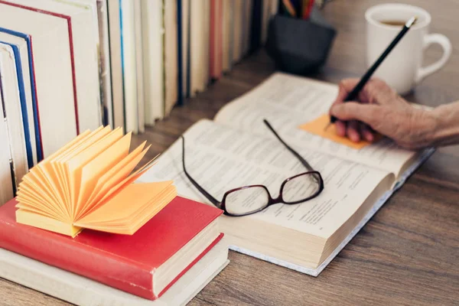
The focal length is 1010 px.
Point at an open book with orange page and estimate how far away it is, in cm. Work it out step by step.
Pixel: (91, 187)
Opposite edges: (16, 198), (170, 181)
Size in the image = √((170 − 16)² + (198 − 181)²) = 155 px
Actual size ≈ 14.4 cm
Distance from the camera = focal length × actual size ÷ size in the image = 1010 × 14.4 ÷ 155 = 93.8 cm
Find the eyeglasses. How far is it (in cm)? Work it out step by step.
Pixel: (261, 193)
Opposite edges: (203, 194), (322, 183)
Size in the image = √((322 − 203)² + (194 − 183)²) = 120 px
Actual size ≈ 12.4 cm
Distance from the camera = focal length × actual size ÷ size in the image = 1010 × 12.4 ÷ 120 = 104.4 cm
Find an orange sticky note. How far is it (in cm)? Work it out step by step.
Pixel: (332, 132)
Opposite edges: (304, 123), (370, 144)
Size in the image = √((370 − 304)² + (144 − 123)²) = 69 px
Actual size ≈ 8.2 cm
Distance from the camera = focal length × actual size ÷ size in the image = 1010 × 8.2 ÷ 69 = 120.0 cm
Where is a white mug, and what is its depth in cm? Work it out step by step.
Pixel: (405, 49)
Opposite edges: (381, 4), (420, 80)
Size in the image = √((420 − 381)² + (80 − 4)²) = 85 px
Actual size ≈ 10.9 cm
Distance from the camera = focal length × actual size ÷ size in the image = 1010 × 10.9 ÷ 85 = 129.5 cm
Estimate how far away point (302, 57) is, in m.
1.327
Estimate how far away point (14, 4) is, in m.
1.017
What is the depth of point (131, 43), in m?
1.128
